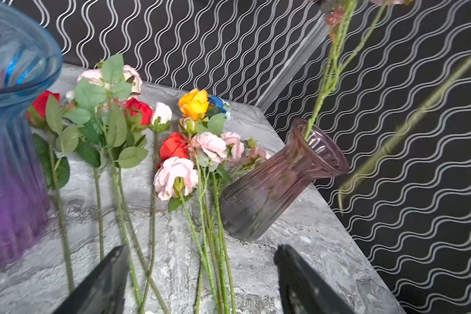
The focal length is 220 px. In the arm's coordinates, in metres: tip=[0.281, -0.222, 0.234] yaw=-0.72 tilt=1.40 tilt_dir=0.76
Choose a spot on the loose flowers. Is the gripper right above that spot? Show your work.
Loose flowers: at (174, 150)
Spot straight below the gripper: below the picture
Gap right in the picture ≈ 0.033 m
Gap up in the picture ≈ 0.272 m
Picture right, in the arm's axes = (cos(yaw), sin(yaw)) = (cos(-0.72), sin(-0.72)) = (0.752, -0.659)
Picture up, in the arm's axes = (-sin(yaw), cos(yaw)) = (0.659, 0.752)
Move = gap right · picture right + gap up · picture up = 0.033 · (0.752, -0.659) + 0.272 · (0.659, 0.752) = (0.204, 0.183) m
Target = tip + move = (0.281, -0.222) + (0.204, 0.183) = (0.485, -0.039) m
Distance to move = √(0.204² + 0.183²) = 0.274 m
Lined up (within 0.02 m)? 0.274 ≥ 0.02, so no
